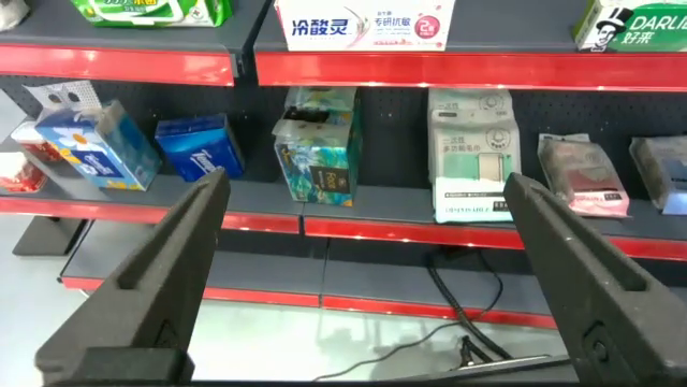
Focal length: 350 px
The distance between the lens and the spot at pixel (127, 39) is 17.8 inches.
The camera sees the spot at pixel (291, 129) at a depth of 24.7 inches.
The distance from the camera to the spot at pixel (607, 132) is 33.0 inches.
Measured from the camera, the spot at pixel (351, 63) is 16.8 inches away.
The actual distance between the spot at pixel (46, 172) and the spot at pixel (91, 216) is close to 7.3 inches.
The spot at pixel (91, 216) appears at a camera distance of 33.5 inches.
